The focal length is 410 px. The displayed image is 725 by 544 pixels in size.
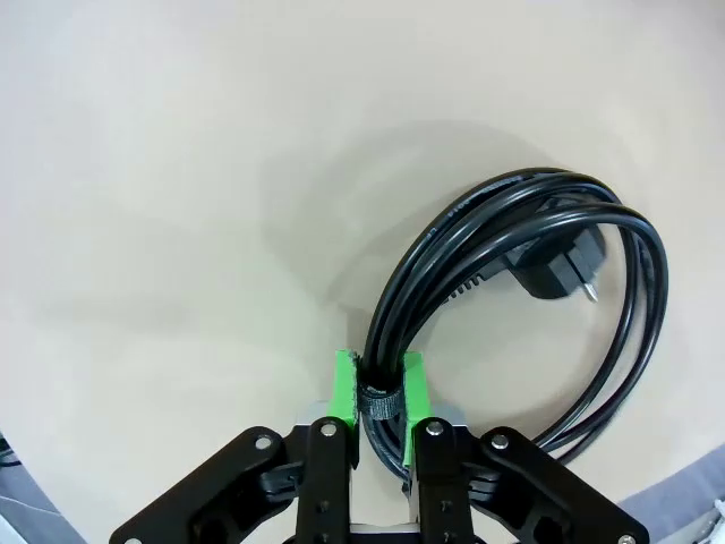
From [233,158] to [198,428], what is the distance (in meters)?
0.129

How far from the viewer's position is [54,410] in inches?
6.87

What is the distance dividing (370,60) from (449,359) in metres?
0.125

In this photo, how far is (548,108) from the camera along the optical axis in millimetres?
137

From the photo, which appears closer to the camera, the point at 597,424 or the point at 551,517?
the point at 551,517

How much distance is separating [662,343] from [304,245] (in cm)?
19.4

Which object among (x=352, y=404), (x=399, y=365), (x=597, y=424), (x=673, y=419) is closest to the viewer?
(x=352, y=404)

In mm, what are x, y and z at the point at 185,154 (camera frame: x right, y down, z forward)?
(-67, -47, 137)

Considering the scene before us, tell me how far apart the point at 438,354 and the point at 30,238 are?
0.641 feet

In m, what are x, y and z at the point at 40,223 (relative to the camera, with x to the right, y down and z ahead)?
(-0.145, -0.026, 0.140)

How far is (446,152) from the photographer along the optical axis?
0.142m

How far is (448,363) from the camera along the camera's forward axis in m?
0.173

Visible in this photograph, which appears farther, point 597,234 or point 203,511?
point 597,234

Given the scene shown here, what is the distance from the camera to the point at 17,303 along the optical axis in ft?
0.500

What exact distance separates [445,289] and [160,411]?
0.148 meters

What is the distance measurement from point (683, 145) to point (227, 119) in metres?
0.201

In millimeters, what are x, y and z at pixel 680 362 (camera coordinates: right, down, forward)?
(186, 48, 186)

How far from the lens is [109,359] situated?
0.165m

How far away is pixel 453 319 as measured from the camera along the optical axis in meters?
0.166

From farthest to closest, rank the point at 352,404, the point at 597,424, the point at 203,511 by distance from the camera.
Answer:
the point at 597,424 > the point at 352,404 > the point at 203,511

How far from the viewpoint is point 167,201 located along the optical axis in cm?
14.3

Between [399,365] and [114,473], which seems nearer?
[399,365]

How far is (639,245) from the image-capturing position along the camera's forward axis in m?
0.147
